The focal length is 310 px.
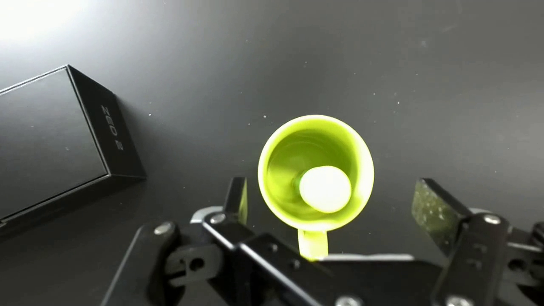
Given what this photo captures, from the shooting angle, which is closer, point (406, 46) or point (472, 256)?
point (472, 256)

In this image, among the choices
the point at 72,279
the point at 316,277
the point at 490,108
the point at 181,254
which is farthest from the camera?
the point at 490,108

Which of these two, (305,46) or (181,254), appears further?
(305,46)

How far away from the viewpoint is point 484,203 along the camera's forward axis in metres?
0.324

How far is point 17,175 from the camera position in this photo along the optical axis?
0.790 feet

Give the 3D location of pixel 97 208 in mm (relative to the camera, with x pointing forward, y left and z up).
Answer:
(315, 178, -55)

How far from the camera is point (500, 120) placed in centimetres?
33.2

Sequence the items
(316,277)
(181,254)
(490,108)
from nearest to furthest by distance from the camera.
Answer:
(316,277)
(181,254)
(490,108)

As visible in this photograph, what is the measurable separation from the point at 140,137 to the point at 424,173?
0.298 m

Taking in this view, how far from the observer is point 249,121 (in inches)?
12.87

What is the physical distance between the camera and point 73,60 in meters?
0.329

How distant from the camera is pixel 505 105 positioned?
0.334 m

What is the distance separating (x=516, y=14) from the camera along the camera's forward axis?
0.344 meters

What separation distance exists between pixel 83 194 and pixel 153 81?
133 mm

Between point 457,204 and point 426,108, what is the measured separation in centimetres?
23.1

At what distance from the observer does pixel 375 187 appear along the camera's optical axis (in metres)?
0.323

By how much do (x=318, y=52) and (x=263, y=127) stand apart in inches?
3.94

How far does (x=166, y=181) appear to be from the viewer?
319 mm

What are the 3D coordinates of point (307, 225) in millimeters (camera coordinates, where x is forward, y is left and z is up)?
(214, -23, -49)

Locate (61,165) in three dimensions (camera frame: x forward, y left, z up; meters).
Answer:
(0.244, 0.166, -0.009)

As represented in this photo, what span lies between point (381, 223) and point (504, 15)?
0.875 feet

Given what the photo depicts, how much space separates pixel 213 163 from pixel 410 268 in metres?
0.253
